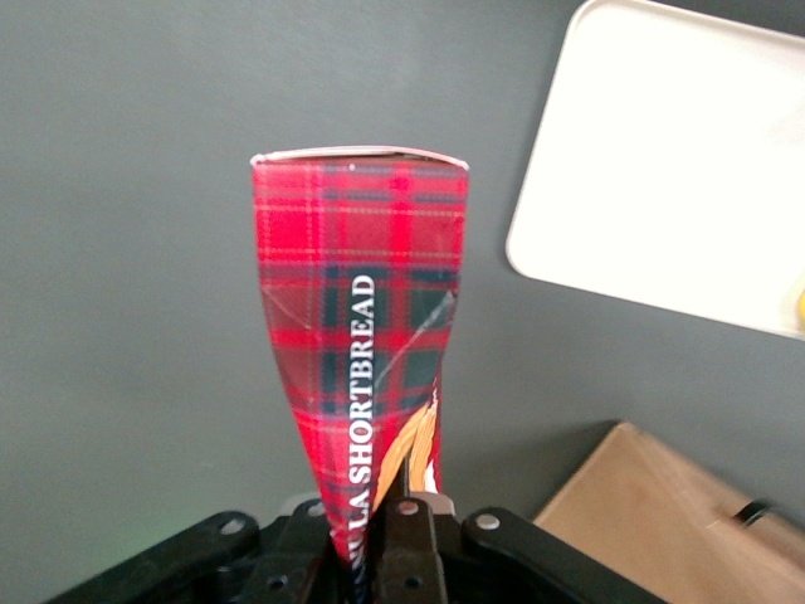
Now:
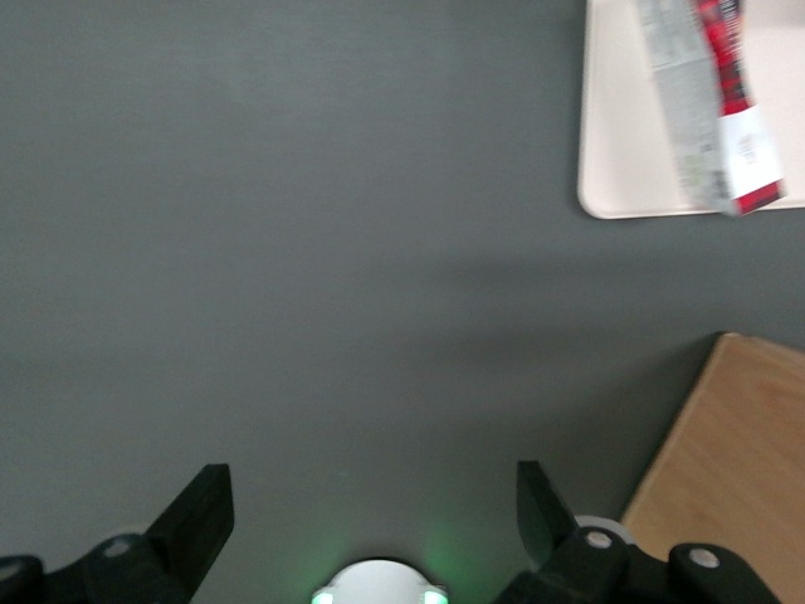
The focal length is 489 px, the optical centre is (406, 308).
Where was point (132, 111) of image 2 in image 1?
[67, 29]
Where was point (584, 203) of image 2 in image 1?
[508, 255]
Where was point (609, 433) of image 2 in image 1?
[485, 492]
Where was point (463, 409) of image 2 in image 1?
hidden
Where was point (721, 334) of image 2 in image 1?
[616, 423]
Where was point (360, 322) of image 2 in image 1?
[259, 315]
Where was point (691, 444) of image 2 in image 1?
[558, 524]
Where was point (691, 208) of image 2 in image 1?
[614, 291]
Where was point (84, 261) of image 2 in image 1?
out of view
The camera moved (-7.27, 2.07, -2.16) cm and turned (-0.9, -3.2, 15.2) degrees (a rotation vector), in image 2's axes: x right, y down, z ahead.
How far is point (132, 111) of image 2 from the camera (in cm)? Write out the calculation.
In image 1: (67, 29)
Lens distortion: small
Without the rotation = (67, 29) rotated by (0.9, 3.2, -15.2) degrees = (44, 122)
Parallax in x = 44 - 132 = -88 px
Pixels from centre = 44 - 406 = -362 px
Depth = (focal length * move right - pixels from centre * move ahead) / parallax = (489 * (-7.27) - (-362) * (-2.16)) / (-88) = (-3555.03 - 781.92) / (-88) = -4336.95 / (-88) = 49.3 cm
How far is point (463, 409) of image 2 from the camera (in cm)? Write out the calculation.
In image 1: hidden, so can't triangulate
Depth by eye ~ 60.7 cm
